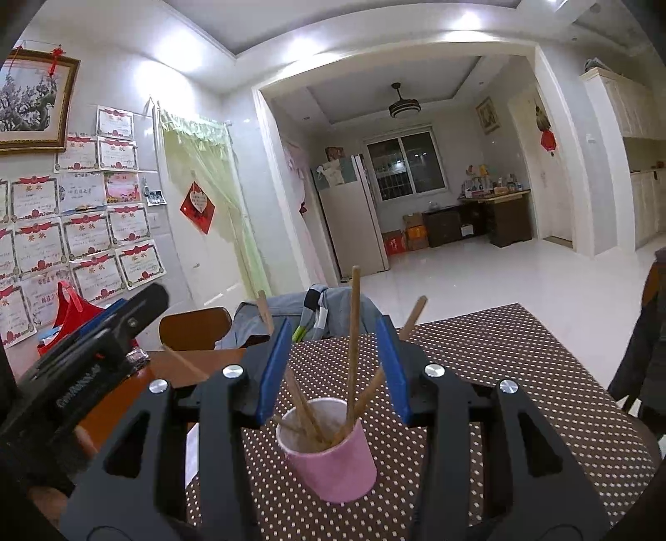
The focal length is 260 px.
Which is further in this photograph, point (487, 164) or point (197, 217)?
point (487, 164)

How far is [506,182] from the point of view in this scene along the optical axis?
294.9cm

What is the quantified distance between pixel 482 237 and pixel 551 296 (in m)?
2.426

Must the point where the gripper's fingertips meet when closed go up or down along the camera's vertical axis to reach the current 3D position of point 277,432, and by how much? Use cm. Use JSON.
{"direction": "down", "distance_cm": 12.6}

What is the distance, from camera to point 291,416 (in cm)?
22.6

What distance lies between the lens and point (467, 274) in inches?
98.79

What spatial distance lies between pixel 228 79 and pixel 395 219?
3440 millimetres

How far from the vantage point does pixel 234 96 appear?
6.568 ft

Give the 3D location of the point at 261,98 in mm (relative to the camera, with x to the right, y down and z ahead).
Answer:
(-653, -1511, 2013)

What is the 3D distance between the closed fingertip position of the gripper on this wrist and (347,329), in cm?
56.1

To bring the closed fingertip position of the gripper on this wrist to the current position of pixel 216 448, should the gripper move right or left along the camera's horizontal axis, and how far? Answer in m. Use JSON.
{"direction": "left", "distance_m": 0.029}

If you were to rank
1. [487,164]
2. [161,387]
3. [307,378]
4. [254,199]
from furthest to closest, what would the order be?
[487,164], [254,199], [307,378], [161,387]

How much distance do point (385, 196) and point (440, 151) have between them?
1278 mm

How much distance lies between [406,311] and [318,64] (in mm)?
2335

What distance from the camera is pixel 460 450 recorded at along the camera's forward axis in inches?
1.76

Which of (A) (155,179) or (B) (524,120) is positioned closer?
(A) (155,179)

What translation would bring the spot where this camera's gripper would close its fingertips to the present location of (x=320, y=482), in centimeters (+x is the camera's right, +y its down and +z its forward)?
(-1.2, 18.4, 5.7)

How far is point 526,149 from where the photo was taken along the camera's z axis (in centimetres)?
238.2

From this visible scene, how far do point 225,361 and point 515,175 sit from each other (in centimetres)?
390.1

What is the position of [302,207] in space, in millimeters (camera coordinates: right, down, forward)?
(-304, -565, 2690)

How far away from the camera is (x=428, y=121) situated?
12.393 feet

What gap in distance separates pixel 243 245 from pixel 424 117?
12.157ft

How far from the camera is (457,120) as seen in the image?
11.871 feet

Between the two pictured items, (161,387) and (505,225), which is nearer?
(161,387)

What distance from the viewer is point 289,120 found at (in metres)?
3.071

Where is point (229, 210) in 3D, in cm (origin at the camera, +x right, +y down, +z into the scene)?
(-87.3, -43.1, 208.3)

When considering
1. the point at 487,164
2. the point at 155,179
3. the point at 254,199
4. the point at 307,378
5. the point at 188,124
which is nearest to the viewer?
the point at 307,378
